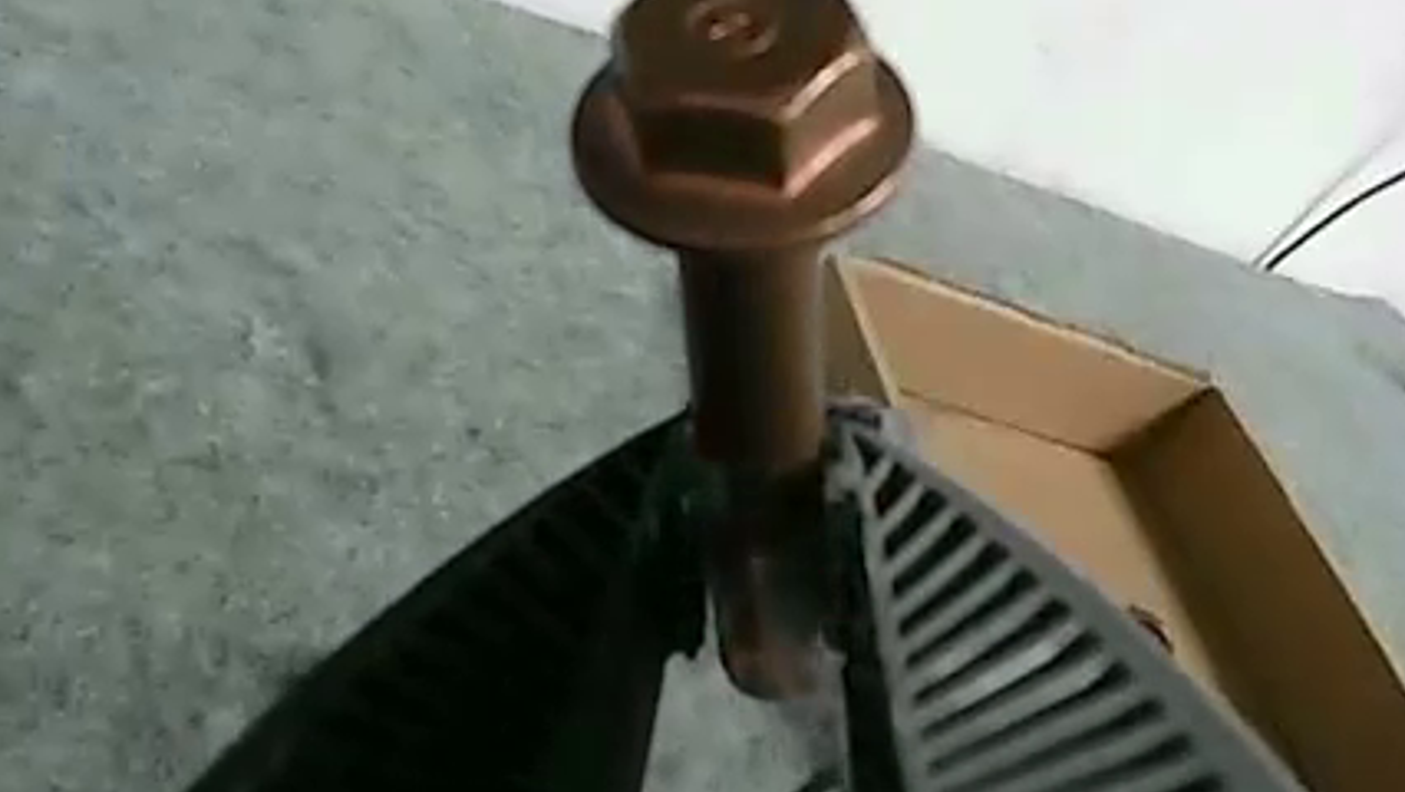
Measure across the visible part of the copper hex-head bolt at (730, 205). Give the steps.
Actual span ≈ 1.8 cm
Opposite edges: (575, 159), (834, 237)
Span in the image = √((834 − 575)² + (237 − 159)²) = 270 px
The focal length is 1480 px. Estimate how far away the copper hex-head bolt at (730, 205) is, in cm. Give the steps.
Depth = focal length × actual span ÷ span in the image = 1480 × 1.8 ÷ 270 = 9.9 cm
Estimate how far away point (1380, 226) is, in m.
0.735
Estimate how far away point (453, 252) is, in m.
0.376
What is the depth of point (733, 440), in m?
0.120
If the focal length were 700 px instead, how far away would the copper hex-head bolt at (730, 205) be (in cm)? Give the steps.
Depth = focal length × actual span ÷ span in the image = 700 × 1.8 ÷ 270 = 4.7 cm
